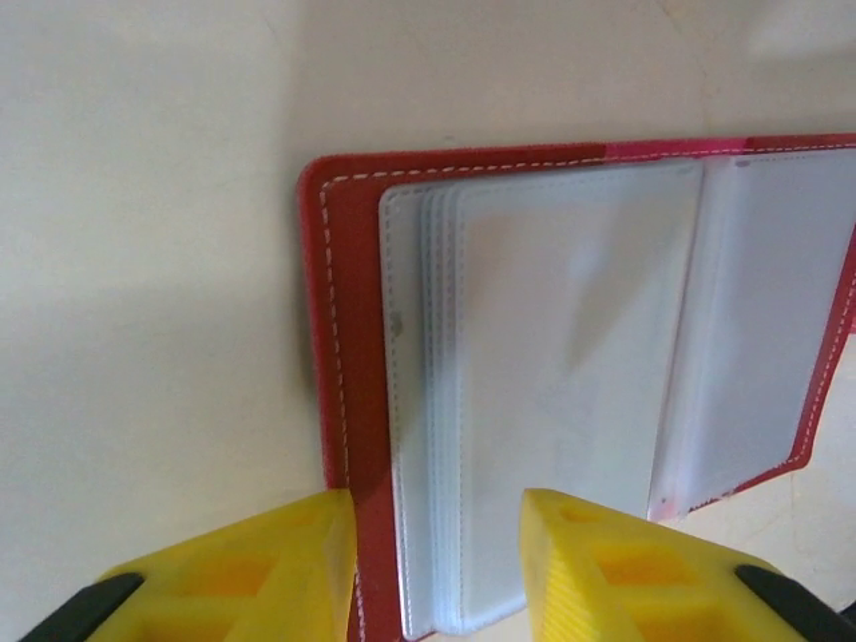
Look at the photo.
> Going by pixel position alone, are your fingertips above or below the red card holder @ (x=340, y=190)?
below
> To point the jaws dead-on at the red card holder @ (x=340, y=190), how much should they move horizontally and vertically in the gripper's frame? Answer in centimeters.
1.5 to the left, 5.5 up
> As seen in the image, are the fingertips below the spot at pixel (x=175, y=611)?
no
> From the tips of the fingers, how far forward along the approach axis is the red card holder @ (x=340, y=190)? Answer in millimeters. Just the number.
11
